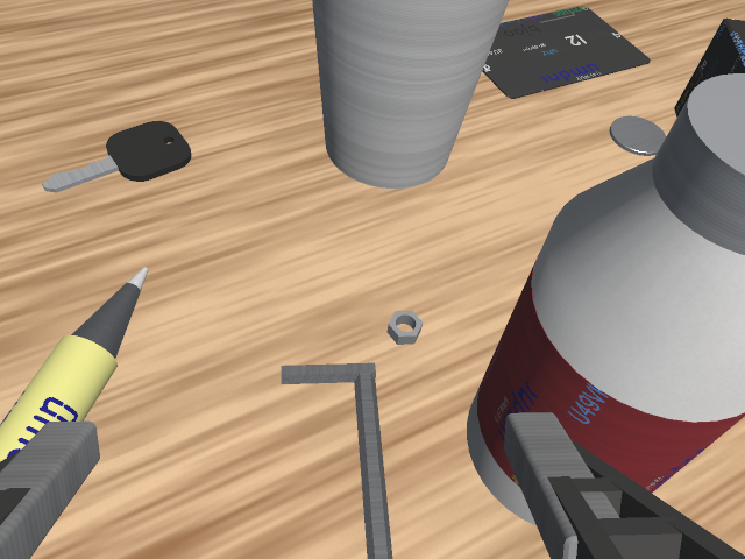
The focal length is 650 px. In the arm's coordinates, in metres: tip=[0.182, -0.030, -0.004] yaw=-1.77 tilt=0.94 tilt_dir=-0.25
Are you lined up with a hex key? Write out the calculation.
Hex key: at (366, 443)
Going straight down, the gripper lands at: (302, 540)
Error right in the image: about 0.017 m
Error up in the image: about 0.024 m
Image right, in the arm's axes = (cos(yaw), sin(yaw)) = (cos(-1.77), sin(-1.77)) = (-0.198, -0.980)
Image up, in the arm's axes = (-sin(yaw), cos(yaw)) = (0.980, -0.198)
Move = error right * image right + error up * image up = 0.017 * (-0.198, -0.980) + 0.024 * (0.980, -0.198) = (0.020, -0.021) m
Target = tip + move = (0.182, -0.030) + (0.020, -0.021) = (0.202, -0.051) m
Distance to move = sqrt(0.020^2 + (-0.021)^2) = 0.029 m
Lined up (within 0.02 m)? 0.029 >= 0.02, so no
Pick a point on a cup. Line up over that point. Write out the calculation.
Cup: at (399, 82)
Going straight down, the gripper lands at: (302, 540)
Error right in the image: about 0.025 m
Error up in the image: about 0.124 m
Image right, in the arm's axes = (cos(yaw), sin(yaw)) = (cos(-1.77), sin(-1.77)) = (-0.198, -0.980)
Image up, in the arm's axes = (-sin(yaw), cos(yaw)) = (0.980, -0.198)
Move = error right * image right + error up * image up = 0.025 * (-0.198, -0.980) + 0.124 * (0.980, -0.198) = (0.117, -0.049) m
Target = tip + move = (0.182, -0.030) + (0.117, -0.049) = (0.299, -0.079) m
Distance to move = sqrt(0.117^2 + (-0.049)^2) = 0.127 m
Lined up before the move (within 0.02 m)? 0.127 >= 0.02, so no
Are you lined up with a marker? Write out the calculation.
Marker: at (72, 372)
Going straight down, the gripper lands at: (302, 540)
Error right in the image: about -0.063 m
Error up in the image: about 0.038 m
Image right, in the arm's axes = (cos(yaw), sin(yaw)) = (cos(-1.77), sin(-1.77)) = (-0.198, -0.980)
Image up, in the arm's axes = (-sin(yaw), cos(yaw)) = (0.980, -0.198)
Move = error right * image right + error up * image up = -0.063 * (-0.198, -0.980) + 0.038 * (0.980, -0.198) = (0.050, 0.054) m
Target = tip + move = (0.182, -0.030) + (0.050, 0.054) = (0.232, 0.024) m
Distance to move = sqrt(0.050^2 + 0.054^2) = 0.074 m
Lined up (within 0.02 m)? 0.074 >= 0.02, so no
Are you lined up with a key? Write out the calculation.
Key: at (132, 156)
Going straight down, the gripper lands at: (302, 540)
Error right in the image: about -0.069 m
Error up in the image: about 0.137 m
Image right, in the arm's axes = (cos(yaw), sin(yaw)) = (cos(-1.77), sin(-1.77)) = (-0.198, -0.980)
Image up, in the arm's axes = (-sin(yaw), cos(yaw)) = (0.980, -0.198)
Move = error right * image right + error up * image up = -0.069 * (-0.198, -0.980) + 0.137 * (0.980, -0.198) = (0.148, 0.040) m
Target = tip + move = (0.182, -0.030) + (0.148, 0.040) = (0.330, 0.010) m
Distance to move = sqrt(0.148^2 + 0.040^2) = 0.153 m
Lined up (within 0.02 m)? 0.153 >= 0.02, so no
